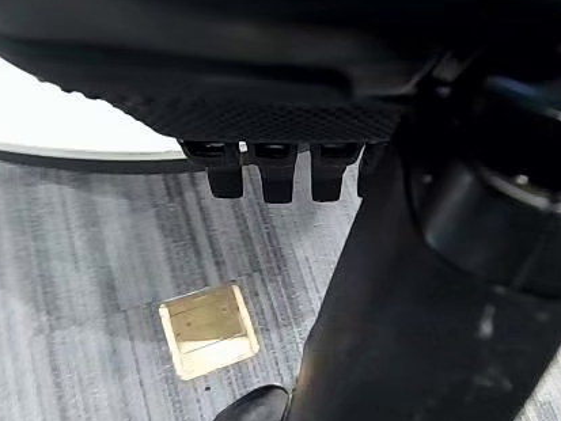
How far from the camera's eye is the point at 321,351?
66mm

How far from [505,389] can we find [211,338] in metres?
0.590

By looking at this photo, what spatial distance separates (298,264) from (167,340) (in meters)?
0.224

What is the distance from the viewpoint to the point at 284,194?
182 millimetres

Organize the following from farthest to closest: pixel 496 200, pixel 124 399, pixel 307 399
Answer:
pixel 124 399 > pixel 307 399 > pixel 496 200

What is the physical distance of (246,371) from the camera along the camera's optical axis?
1.922 feet

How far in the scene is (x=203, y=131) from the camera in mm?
81

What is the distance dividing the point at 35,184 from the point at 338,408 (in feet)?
2.379

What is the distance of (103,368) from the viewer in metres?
0.580

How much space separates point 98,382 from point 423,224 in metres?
0.638

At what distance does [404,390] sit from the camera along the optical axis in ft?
0.179

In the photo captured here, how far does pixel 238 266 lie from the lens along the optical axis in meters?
0.641

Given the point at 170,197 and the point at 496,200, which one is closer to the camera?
the point at 496,200

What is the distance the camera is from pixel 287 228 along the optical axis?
2.198ft

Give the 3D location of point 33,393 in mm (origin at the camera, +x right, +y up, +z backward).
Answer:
(-336, -250, -566)

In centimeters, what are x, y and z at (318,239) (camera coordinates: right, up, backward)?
(6.2, -4.9, -66.7)

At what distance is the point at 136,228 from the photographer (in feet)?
2.147

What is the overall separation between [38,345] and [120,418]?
0.155 meters

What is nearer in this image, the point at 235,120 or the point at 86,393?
the point at 235,120

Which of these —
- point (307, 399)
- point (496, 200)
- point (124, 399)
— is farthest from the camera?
point (124, 399)

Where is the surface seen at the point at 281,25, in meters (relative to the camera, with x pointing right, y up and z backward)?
(0.000, 0.021, -0.048)

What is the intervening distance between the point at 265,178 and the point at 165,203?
537 millimetres

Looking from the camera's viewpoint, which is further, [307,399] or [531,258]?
[307,399]
